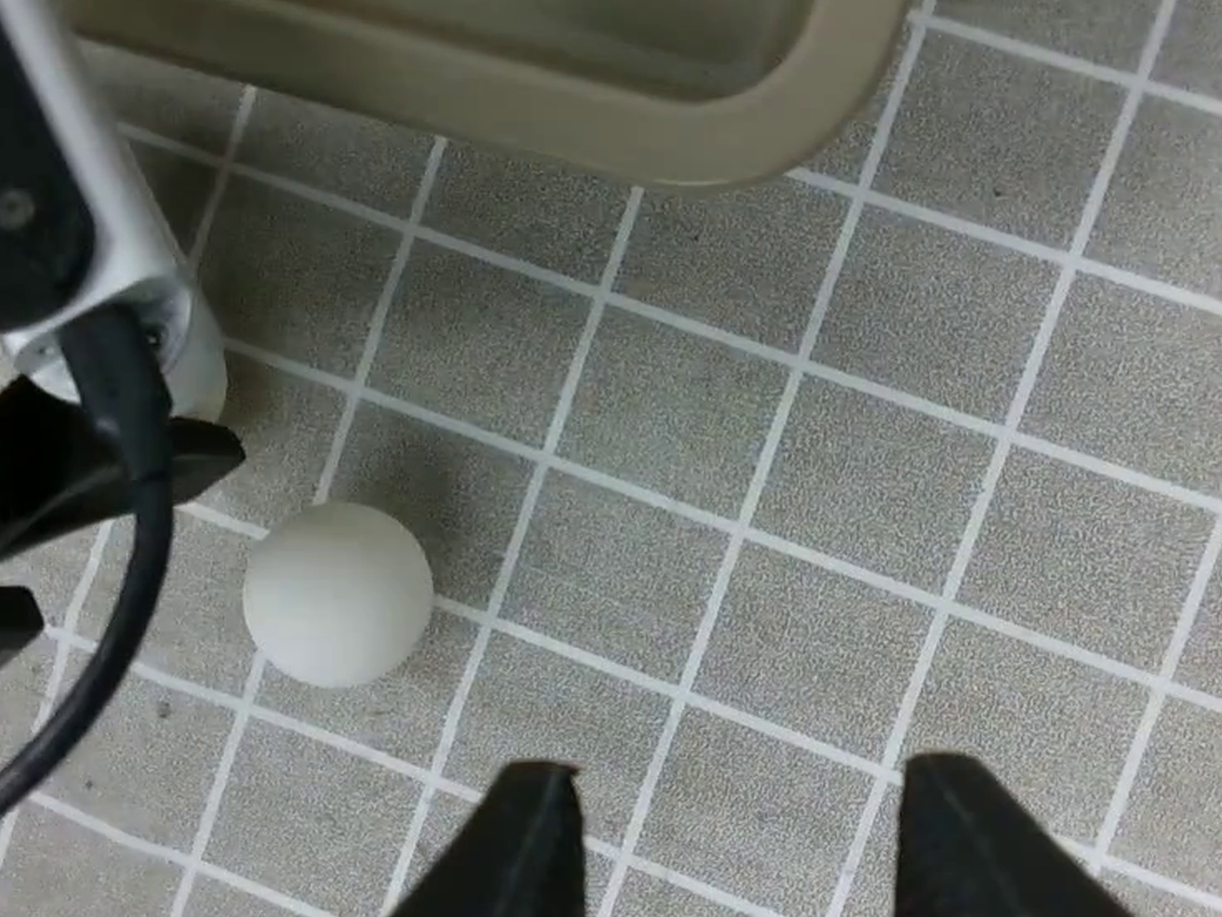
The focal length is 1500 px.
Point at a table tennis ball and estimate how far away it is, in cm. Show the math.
Location: (337, 575)
Edge pixels: (246, 577), (428, 613)
Size in the image = √((428 − 246)² + (613 − 577)²) = 186 px
Actual size ≈ 4.0 cm
Depth = focal length × actual size ÷ size in the image = 1500 × 4.0 ÷ 186 = 32.3 cm
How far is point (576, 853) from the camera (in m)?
0.11
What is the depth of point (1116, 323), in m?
0.33
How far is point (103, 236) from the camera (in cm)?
22.5
